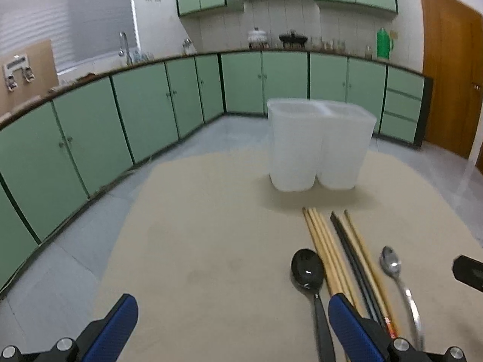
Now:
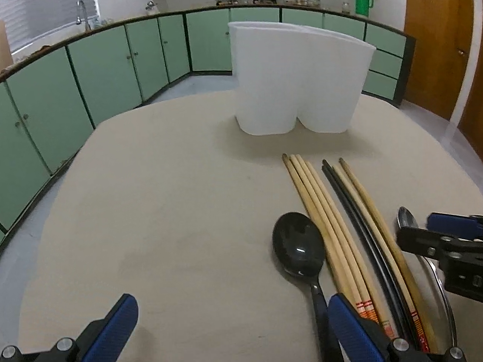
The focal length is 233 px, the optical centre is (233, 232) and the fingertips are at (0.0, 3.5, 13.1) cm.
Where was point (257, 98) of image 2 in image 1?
[287, 165]
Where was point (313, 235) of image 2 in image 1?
[317, 263]
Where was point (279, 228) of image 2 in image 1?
[296, 258]
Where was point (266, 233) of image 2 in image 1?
[286, 263]
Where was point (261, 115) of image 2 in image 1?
[289, 176]
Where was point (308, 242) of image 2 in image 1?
[313, 267]
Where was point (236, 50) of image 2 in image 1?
[271, 127]
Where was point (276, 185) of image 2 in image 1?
[296, 230]
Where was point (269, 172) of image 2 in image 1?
[291, 220]
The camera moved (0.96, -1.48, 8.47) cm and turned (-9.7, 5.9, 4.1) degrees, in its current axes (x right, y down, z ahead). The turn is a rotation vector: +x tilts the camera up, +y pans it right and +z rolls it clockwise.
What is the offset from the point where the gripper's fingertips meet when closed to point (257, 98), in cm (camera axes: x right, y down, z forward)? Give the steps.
Same point in image 1: (287, 165)
Lens distortion: too large to triangulate
Estimated depth ≈ 19.9 cm
Right of the camera ≈ 2.4 cm
Down from the camera ≈ -13.1 cm
Offset = (right, down, depth) − fingertips = (2.4, -13.1, 19.9) − (0.0, 3.5, 13.1) = (2.4, -16.6, 6.8) cm
Between the fingers? no
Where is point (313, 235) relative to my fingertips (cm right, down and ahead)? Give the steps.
Same point in image 1: (317, 263)
Lens distortion: too large to triangulate
Estimated depth ≈ 14.5 cm
Right of the camera ≈ 5.2 cm
Down from the camera ≈ 0.2 cm
Offset = (right, down, depth) − fingertips = (5.2, 0.2, 14.5) − (0.0, 3.5, 13.1) = (5.2, -3.3, 1.4) cm
Between the fingers? no
